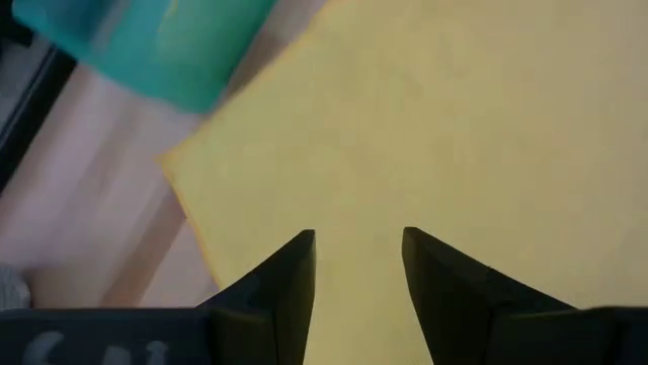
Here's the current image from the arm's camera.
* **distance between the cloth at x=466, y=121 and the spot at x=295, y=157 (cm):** 11.1
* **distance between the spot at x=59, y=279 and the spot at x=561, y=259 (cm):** 36.9
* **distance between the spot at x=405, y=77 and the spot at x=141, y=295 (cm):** 24.6
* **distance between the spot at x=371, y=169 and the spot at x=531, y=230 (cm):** 9.3
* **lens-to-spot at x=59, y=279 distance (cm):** 27.8
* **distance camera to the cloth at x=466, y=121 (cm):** 19.4
